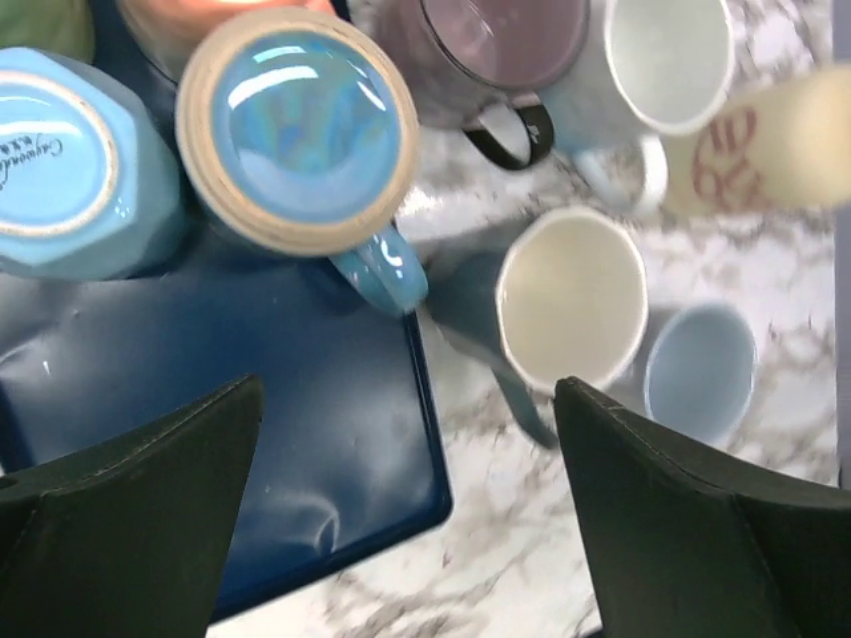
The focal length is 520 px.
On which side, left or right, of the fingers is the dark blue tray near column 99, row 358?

left

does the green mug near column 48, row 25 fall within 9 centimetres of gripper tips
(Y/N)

N

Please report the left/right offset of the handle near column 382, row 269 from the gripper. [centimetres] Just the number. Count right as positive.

-1.3

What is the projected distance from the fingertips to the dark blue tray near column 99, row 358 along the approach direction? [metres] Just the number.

0.073

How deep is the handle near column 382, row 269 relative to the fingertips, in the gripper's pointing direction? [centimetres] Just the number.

7.2

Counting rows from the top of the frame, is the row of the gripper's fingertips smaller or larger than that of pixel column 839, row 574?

smaller

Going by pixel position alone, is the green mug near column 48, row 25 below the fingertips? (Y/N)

N

